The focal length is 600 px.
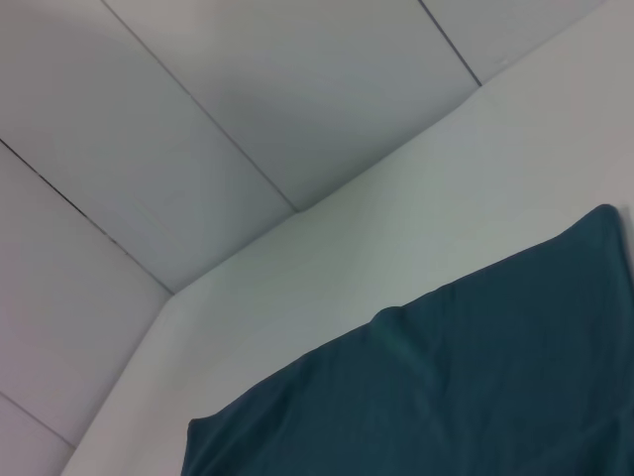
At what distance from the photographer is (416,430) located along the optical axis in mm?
455

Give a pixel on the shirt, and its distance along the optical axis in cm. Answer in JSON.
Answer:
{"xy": [475, 398], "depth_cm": 43.6}

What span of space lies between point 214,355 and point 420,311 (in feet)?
1.382

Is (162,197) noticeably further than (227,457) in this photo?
Yes

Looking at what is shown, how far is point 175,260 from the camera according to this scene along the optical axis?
49.28 inches

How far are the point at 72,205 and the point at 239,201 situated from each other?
1.252 feet

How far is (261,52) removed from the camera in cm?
91.3

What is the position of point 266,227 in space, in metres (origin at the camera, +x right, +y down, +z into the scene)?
(-0.107, -0.023, 1.138)

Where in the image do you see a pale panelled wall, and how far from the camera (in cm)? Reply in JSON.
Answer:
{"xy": [249, 119], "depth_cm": 99.4}

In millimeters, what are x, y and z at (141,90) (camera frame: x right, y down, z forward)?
(-304, -249, 1009)

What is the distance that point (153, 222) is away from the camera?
3.932 feet

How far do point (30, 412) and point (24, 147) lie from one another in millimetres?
485

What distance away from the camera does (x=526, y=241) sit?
53.4cm

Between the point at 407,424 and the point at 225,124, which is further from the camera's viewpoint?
the point at 225,124

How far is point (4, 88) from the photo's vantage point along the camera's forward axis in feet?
3.495

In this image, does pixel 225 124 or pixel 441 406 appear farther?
pixel 225 124

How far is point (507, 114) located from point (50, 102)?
78.1cm

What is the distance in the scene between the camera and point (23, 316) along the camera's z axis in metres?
1.080

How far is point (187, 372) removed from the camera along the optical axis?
0.919m
